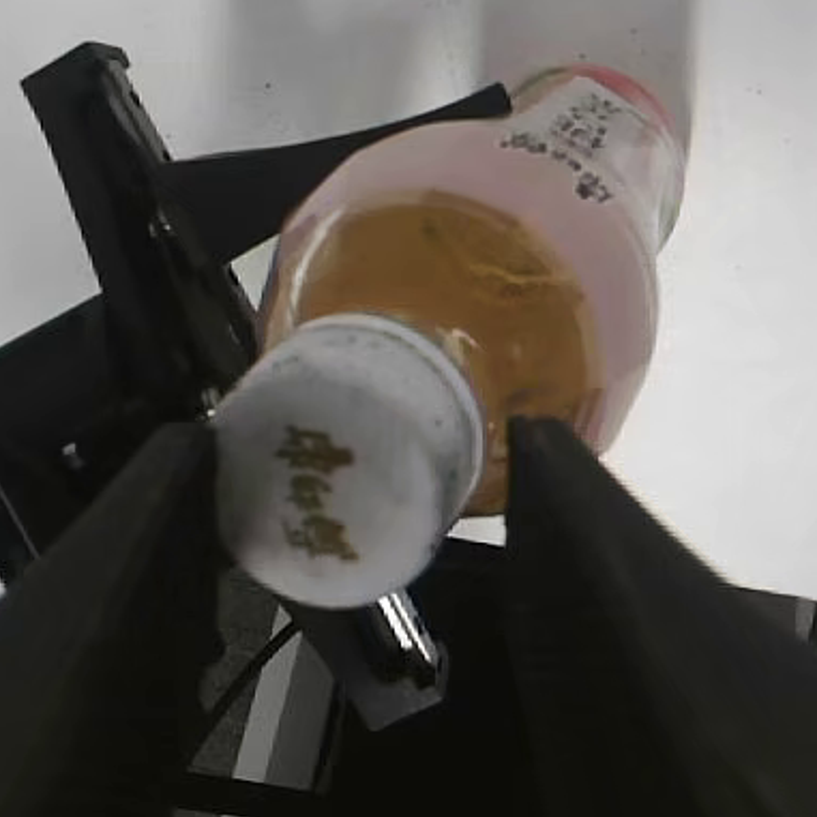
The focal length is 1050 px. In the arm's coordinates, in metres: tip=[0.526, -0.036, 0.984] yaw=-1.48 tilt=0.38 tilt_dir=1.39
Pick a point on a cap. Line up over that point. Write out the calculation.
Cap: at (348, 487)
Where the gripper would land: (361, 501)
Offset right in the image ≈ 0.004 m
Offset up in the image ≈ 0.010 m
Image right, in the arm's axes = (cos(yaw), sin(yaw)) = (cos(-1.48), sin(-1.48)) = (0.091, -0.996)
Image up, in the arm's axes = (-sin(yaw), cos(yaw)) = (0.996, 0.091)
Move = offset right × image right + offset up × image up = 0.004 × (0.091, -0.996) + 0.010 × (0.996, 0.091) = (0.010, -0.003) m
New position = tip + move = (0.526, -0.036) + (0.010, -0.003) = (0.536, -0.039) m
Distance to move = √(0.010² + (-0.003)²) = 0.010 m
Lined up before moving (within 0.02 m)? 0.010 < 0.02, so yes
